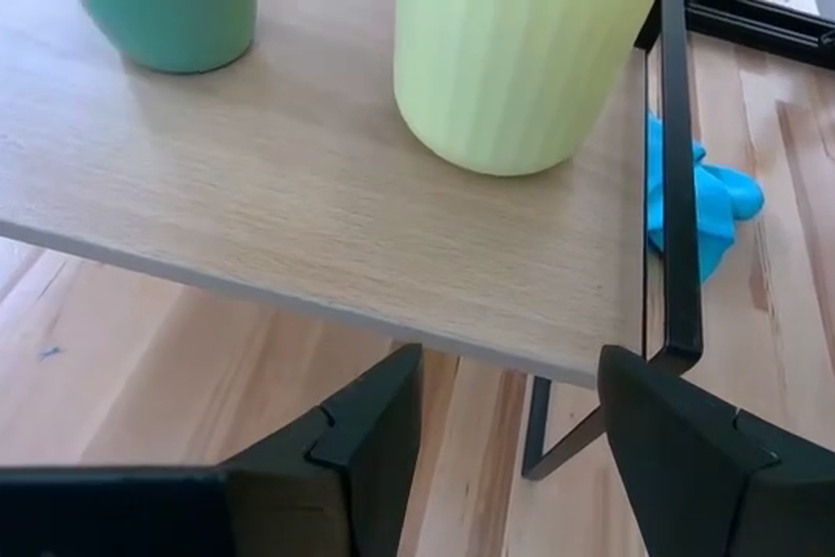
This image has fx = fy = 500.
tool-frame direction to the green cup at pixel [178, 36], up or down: up
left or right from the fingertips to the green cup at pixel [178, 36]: left
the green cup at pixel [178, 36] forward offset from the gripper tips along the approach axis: 11 centimetres
